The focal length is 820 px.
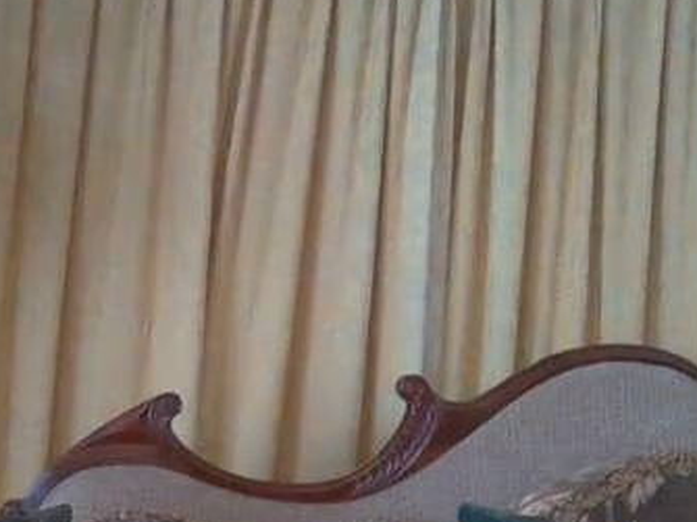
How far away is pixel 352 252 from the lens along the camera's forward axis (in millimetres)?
2411

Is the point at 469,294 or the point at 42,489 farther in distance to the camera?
the point at 469,294

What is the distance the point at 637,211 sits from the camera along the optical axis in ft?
8.729

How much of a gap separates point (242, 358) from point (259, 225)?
1.273 ft

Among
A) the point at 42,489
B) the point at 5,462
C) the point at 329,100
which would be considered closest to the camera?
the point at 42,489

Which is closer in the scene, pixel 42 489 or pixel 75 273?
pixel 42 489

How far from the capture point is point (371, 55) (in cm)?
247.9

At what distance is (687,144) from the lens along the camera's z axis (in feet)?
8.860

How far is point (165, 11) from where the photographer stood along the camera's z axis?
2363 mm

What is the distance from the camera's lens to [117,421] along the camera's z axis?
5.726 ft

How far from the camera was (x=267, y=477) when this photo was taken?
7.537 feet

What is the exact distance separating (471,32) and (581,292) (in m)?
0.849

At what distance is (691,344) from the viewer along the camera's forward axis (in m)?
2.640

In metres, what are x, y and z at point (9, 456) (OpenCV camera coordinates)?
(-0.954, 0.551, 2.175)

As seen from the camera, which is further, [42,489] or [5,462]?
[5,462]

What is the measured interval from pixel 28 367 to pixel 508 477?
51.66 inches

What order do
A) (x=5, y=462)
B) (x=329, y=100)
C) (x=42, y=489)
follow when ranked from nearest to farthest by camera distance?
(x=42, y=489) → (x=5, y=462) → (x=329, y=100)

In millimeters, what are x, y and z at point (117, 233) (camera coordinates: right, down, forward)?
(-659, -79, 2295)

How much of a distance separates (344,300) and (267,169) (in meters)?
0.440

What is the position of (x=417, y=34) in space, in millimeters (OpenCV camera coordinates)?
(190, -656, 2505)

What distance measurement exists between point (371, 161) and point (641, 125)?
2.822ft

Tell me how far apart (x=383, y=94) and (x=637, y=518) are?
1.360 metres

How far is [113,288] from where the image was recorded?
2.279 m
